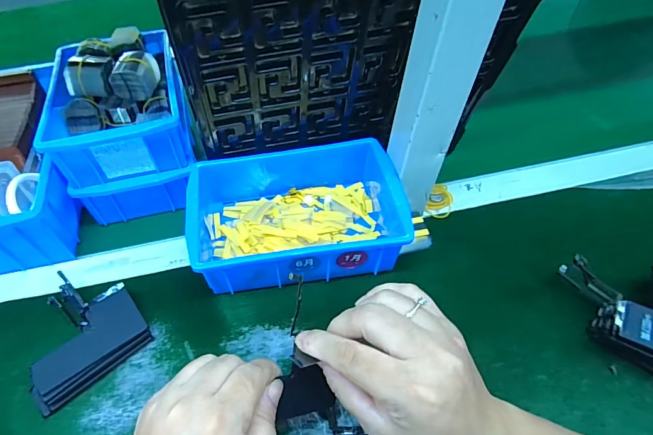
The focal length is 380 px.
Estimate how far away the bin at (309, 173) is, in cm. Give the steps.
Edges: (184, 235), (409, 203)
Real size ≈ 23.4 cm
Size in the image = √((409 − 184)² + (235 − 203)²) = 227 px
Depth = focal length × real size ÷ size in the image = 380 × 23.4 ÷ 227 = 39.2 cm
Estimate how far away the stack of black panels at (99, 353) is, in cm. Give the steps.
Edges: (32, 396), (142, 315)
Real size ≈ 12.3 cm
Size in the image = √((142 − 32)² + (396 − 315)²) = 137 px
Depth = focal length × real size ÷ size in the image = 380 × 12.3 ÷ 137 = 34.1 cm
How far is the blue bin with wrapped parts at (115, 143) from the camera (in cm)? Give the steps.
Edges: (33, 143), (189, 117)
Real size ≈ 17.1 cm
Size in the image = √((189 − 33)² + (143 − 117)²) = 158 px
Depth = focal length × real size ÷ size in the image = 380 × 17.1 ÷ 158 = 41.1 cm
